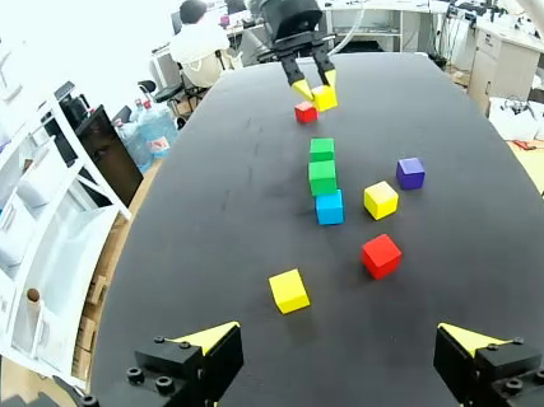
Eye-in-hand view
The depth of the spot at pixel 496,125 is 54.3 inches.
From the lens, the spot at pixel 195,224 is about 15.1 inches away.
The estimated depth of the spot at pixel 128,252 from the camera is 15.3 inches.
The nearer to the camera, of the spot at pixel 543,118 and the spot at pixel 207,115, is the spot at pixel 207,115.
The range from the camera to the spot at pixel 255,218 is 14.3 inches.
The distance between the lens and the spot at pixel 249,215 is 14.5 inches.
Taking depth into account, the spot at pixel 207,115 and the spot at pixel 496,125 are 75.8 inches apart.
